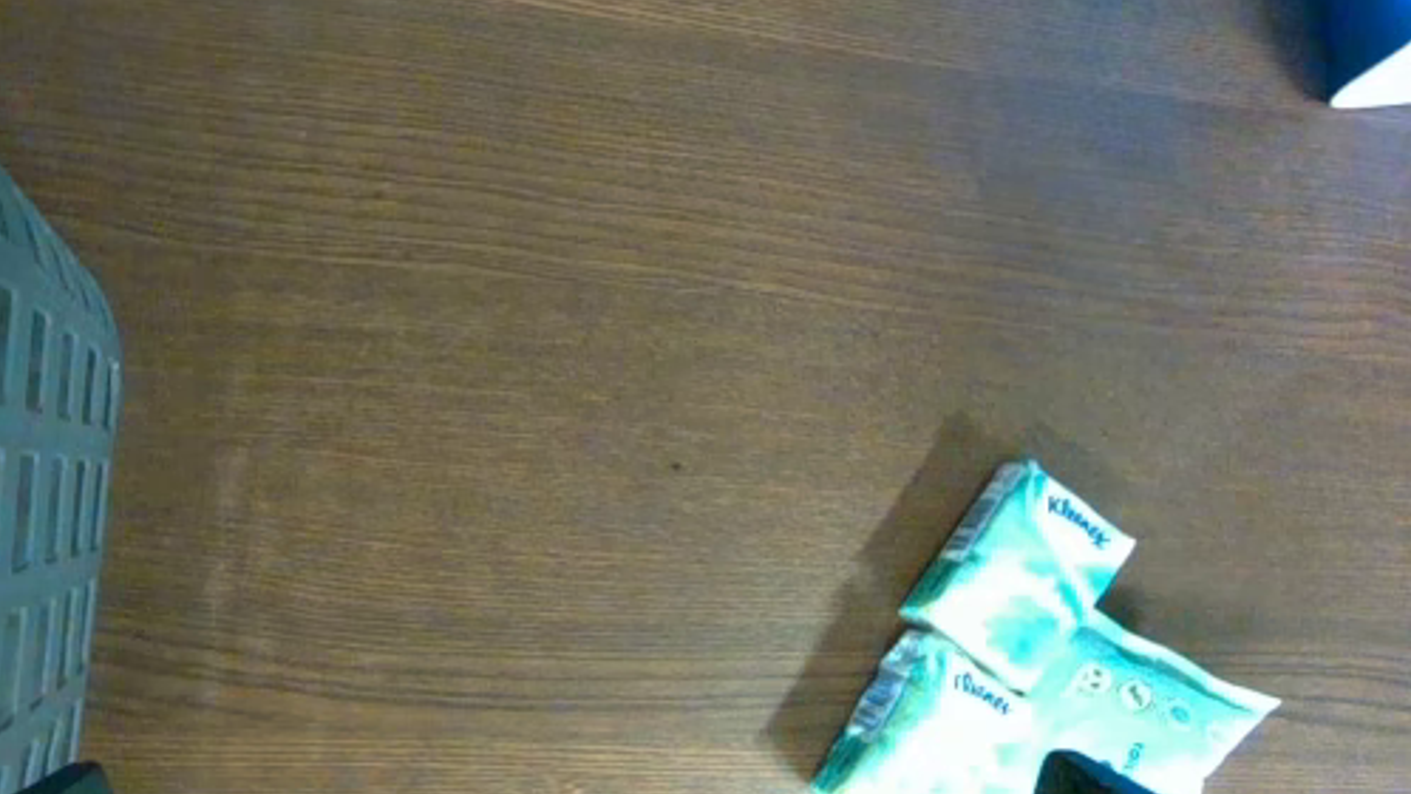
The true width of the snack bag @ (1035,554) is 5.5 centimetres.
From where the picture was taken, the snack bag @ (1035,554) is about 34.4 centimetres away.
